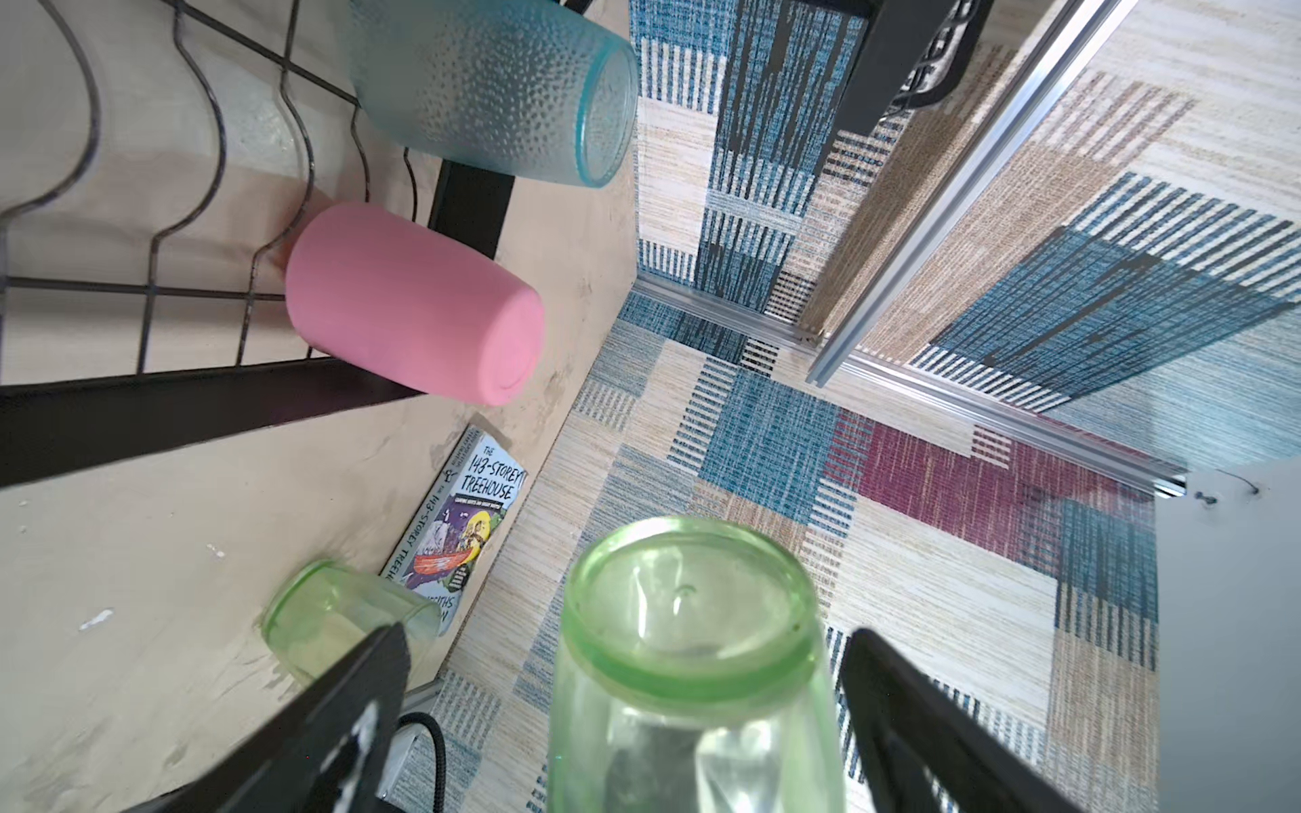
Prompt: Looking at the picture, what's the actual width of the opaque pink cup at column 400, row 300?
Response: 6.9cm

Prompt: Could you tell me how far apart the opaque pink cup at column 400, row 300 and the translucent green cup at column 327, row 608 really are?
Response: 22.3cm

